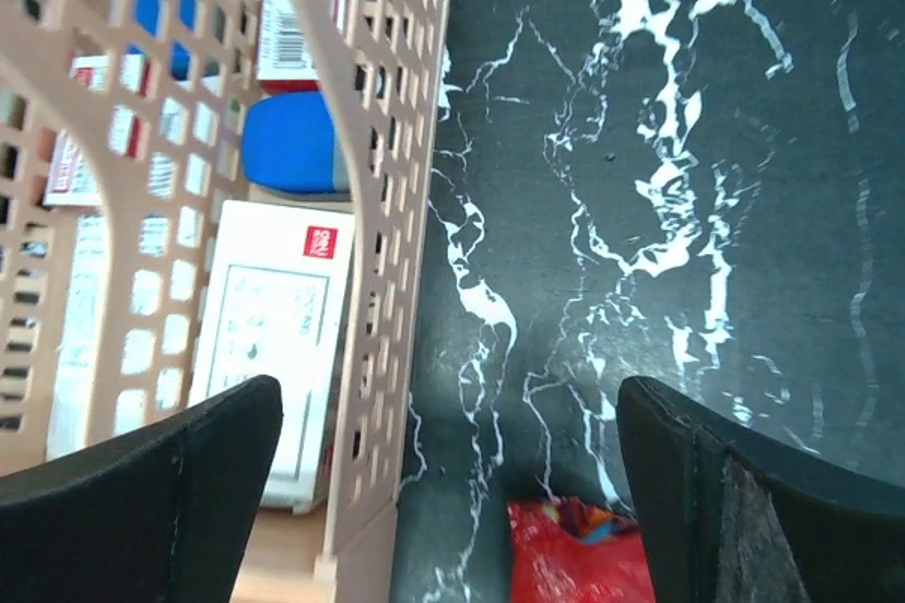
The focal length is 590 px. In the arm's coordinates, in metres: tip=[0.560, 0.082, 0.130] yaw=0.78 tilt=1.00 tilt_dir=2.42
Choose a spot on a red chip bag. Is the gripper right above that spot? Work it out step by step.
Red chip bag: pixel (582, 596)
Spot straight below the gripper: (484, 388)
Error right in the image ≈ 0.039 m
Error up in the image ≈ -0.075 m
Image right, in the arm's axes = (cos(yaw), sin(yaw)) = (cos(0.78), sin(0.78)) = (0.711, 0.703)
Image up, in the arm's axes = (-sin(yaw), cos(yaw)) = (-0.703, 0.711)
Move = error right × image right + error up × image up = 0.039 × (0.711, 0.703) + (-0.075) × (-0.703, 0.711) = (0.080, -0.026) m
Target = tip + move = (0.560, 0.082) + (0.080, -0.026) = (0.640, 0.056) m
Distance to move = √(0.080² + (-0.026)²) = 0.084 m
Lined up (within 0.02 m)? 0.084 ≥ 0.02, so no
